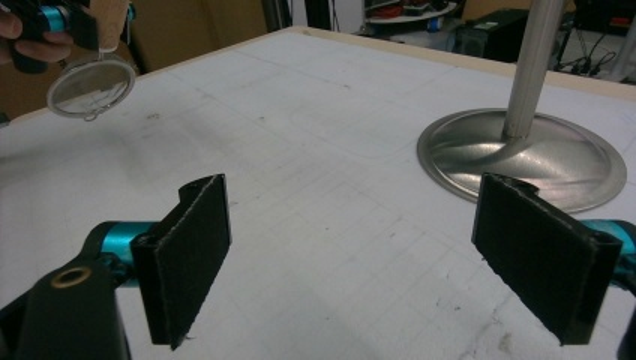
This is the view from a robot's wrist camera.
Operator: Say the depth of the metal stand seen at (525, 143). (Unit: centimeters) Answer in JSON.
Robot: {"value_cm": 25.7}
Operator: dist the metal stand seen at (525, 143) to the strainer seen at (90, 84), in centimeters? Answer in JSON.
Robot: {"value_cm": 35.2}
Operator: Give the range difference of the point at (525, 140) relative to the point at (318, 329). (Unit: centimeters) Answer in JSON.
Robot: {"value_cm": 8.5}
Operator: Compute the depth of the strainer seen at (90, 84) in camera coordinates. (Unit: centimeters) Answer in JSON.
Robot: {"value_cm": 26.2}
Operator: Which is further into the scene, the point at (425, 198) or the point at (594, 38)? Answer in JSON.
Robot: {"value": "point at (594, 38)"}
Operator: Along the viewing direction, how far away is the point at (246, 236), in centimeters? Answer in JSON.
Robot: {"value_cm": 23.3}
